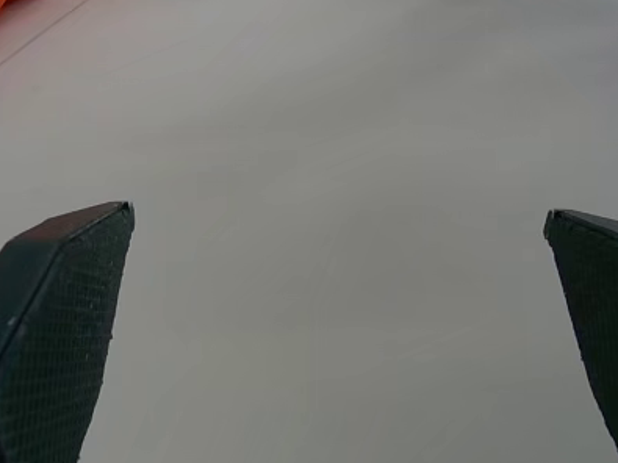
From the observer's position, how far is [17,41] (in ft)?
1.279

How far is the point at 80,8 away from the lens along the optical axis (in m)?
0.417

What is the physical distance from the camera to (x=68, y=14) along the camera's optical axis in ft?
1.359

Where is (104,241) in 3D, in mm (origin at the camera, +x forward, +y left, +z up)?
(88, 29, -1)

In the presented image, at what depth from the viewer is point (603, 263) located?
87 mm

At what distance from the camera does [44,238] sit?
76 mm

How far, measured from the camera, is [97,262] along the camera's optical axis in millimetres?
85

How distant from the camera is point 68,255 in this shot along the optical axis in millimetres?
74

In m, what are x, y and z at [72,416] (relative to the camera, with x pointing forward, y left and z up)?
(0.077, 0.029, -0.023)

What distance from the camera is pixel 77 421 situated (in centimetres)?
7.8

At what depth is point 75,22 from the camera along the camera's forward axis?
401mm
